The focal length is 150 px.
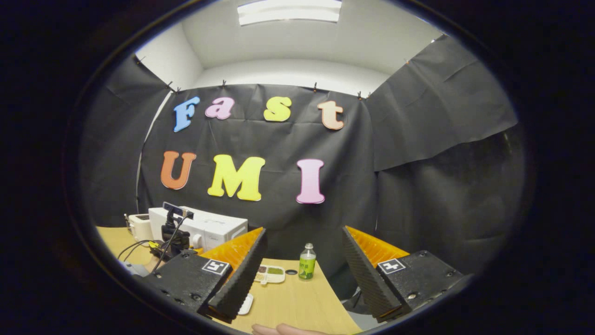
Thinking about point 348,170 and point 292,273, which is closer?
point 292,273

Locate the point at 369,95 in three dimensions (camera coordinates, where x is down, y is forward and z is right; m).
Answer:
(-0.725, 1.025, 0.601)

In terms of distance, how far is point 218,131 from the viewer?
0.906 m

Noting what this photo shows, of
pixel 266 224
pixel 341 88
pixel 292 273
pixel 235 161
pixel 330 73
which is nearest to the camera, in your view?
pixel 292 273

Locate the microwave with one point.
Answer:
[216, 227]

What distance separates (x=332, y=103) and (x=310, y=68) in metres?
1.015

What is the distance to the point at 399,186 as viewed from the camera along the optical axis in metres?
0.652

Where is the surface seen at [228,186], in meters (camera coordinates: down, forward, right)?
(0.113, 0.831, -0.430)

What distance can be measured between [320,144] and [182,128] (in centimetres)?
105.0

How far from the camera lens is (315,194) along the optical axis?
2.736ft

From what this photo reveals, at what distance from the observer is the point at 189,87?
4.219 ft

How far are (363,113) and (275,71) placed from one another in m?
1.230

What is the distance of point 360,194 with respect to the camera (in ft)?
2.757

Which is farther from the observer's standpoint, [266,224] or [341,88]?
[341,88]

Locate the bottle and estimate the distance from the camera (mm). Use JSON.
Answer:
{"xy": [306, 263], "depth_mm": 472}

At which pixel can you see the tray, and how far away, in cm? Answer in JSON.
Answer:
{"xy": [270, 274], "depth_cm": 48.6}

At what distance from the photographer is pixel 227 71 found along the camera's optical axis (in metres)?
1.384

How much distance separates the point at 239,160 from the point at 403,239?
106.5 centimetres

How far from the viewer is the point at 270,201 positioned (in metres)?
0.822

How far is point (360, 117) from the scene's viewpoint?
1.002m

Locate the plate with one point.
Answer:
(245, 303)
